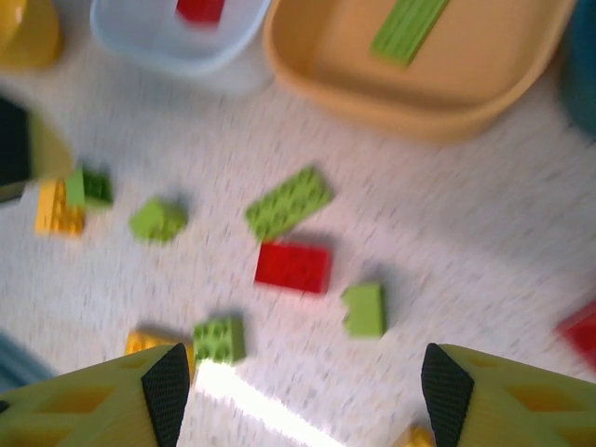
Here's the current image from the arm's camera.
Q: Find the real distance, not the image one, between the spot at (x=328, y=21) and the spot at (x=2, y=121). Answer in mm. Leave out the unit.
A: 227
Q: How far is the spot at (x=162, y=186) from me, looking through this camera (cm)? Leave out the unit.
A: 32.0
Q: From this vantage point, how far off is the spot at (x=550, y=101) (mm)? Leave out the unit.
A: 231
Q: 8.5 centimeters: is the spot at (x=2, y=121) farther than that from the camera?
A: Yes
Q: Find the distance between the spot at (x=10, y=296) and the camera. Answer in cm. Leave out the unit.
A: 35.8
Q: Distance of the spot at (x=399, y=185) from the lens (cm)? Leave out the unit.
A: 25.4
